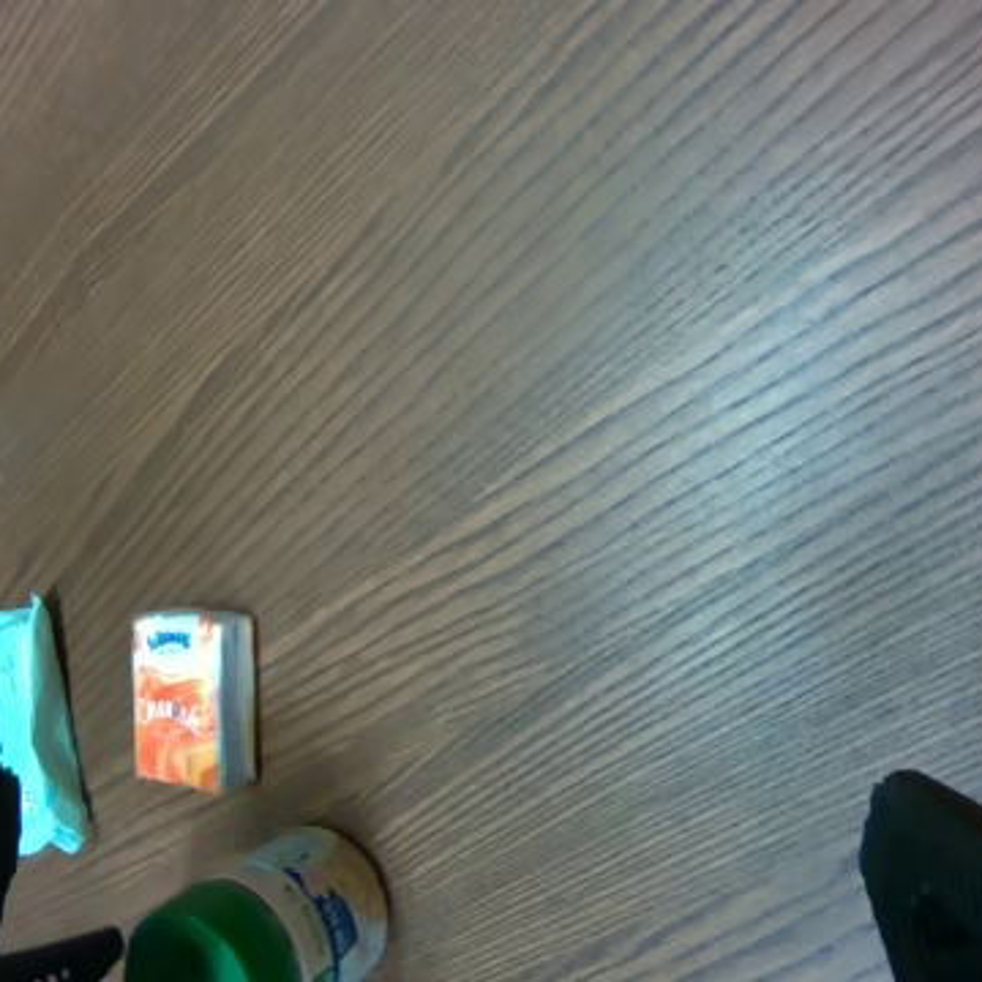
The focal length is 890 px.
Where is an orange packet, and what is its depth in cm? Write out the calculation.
Location: (195, 737)
Endpoints: (195, 612), (195, 786)
Span in the image = 786 - 612 = 174 px
Real span ~ 7.7 cm
Distance from the camera = focal length * real span / span in the image = 890 * 7.7 / 174 = 39.4 cm
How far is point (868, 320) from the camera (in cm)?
27.4
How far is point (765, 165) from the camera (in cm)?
28.7
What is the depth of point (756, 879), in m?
0.295
